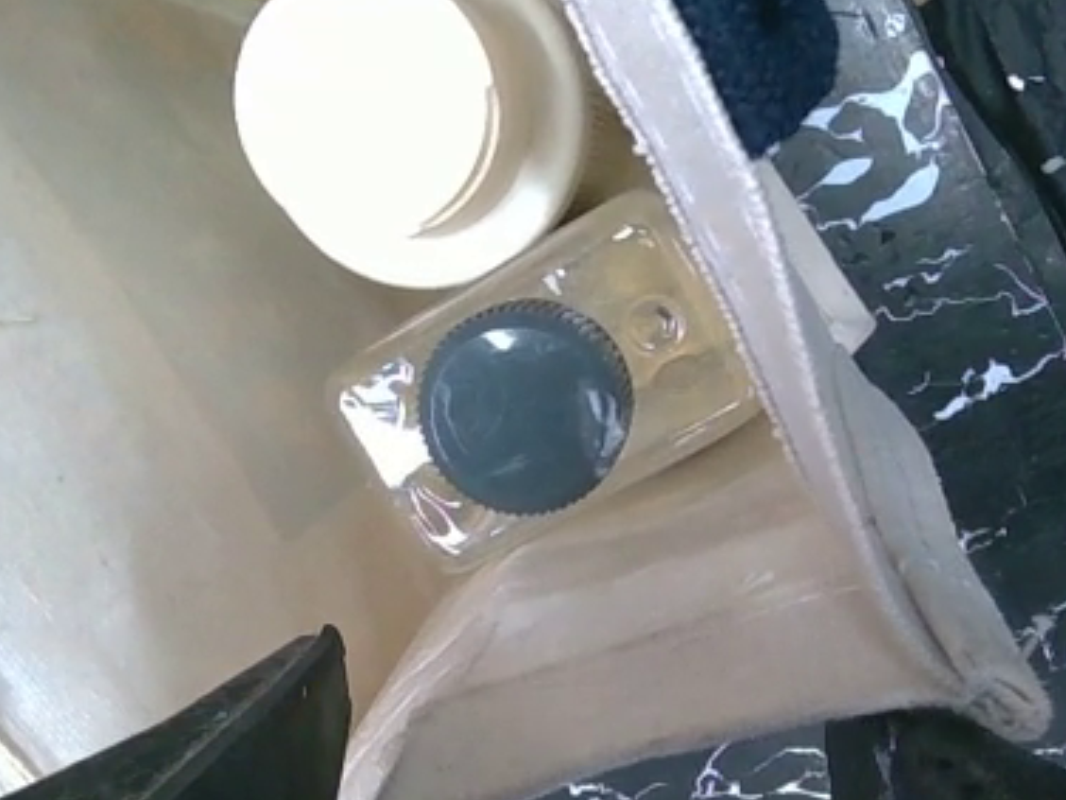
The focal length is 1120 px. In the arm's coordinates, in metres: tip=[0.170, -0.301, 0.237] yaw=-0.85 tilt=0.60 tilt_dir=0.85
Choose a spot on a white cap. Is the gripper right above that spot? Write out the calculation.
White cap: at (409, 80)
Going straight down, the gripper lands at: (580, 670)
Offset right in the image ≈ -0.036 m
Offset up in the image ≈ 0.081 m
Image right, in the arm's axes = (cos(yaw), sin(yaw)) = (cos(-0.85), sin(-0.85)) = (0.660, -0.751)
Image up, in the arm's axes = (-sin(yaw), cos(yaw)) = (0.751, 0.660)
Move = offset right × image right + offset up × image up = -0.036 × (0.660, -0.751) + 0.081 × (0.751, 0.660) = (0.037, 0.080) m
Goal = tip + move = (0.170, -0.301) + (0.037, 0.080) = (0.207, -0.221) m
Length of the move = √(0.037² + 0.080²) = 0.088 m
Lined up (within 0.02 m)? 0.088 ≥ 0.02, so no
